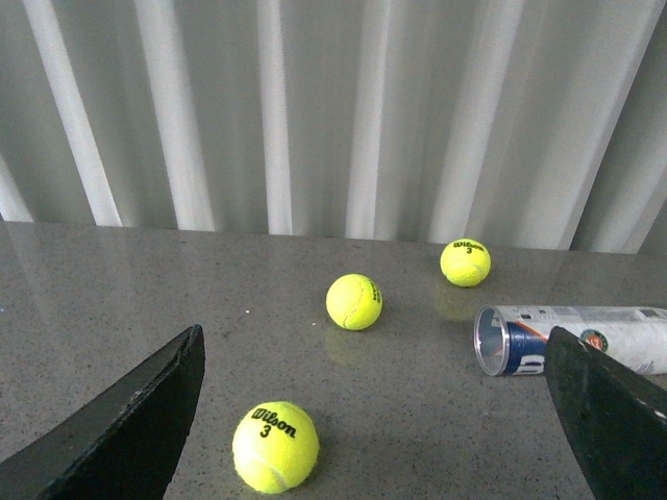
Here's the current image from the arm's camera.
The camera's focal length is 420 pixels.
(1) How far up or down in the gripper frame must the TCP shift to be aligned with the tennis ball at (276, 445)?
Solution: Nudge it 20.6cm down.
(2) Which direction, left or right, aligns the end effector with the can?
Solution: I'd say right.
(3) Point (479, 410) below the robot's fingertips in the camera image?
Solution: Yes.
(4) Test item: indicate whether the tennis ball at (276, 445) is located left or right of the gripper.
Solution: I'm going with left.
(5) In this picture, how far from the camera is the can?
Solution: Roughly 42.1cm.
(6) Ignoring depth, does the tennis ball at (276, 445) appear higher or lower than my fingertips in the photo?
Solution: The tennis ball at (276, 445) is lower in the photo.
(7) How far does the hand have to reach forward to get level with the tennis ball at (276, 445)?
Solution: Around 11.9cm to go.
